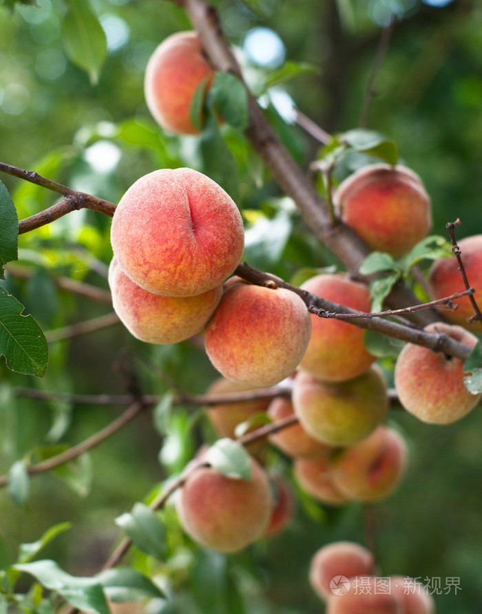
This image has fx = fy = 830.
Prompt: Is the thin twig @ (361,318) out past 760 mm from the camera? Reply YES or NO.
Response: NO.

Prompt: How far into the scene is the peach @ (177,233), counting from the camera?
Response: Approx. 417 mm.

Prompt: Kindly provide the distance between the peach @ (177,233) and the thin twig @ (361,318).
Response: Approx. 111 mm.

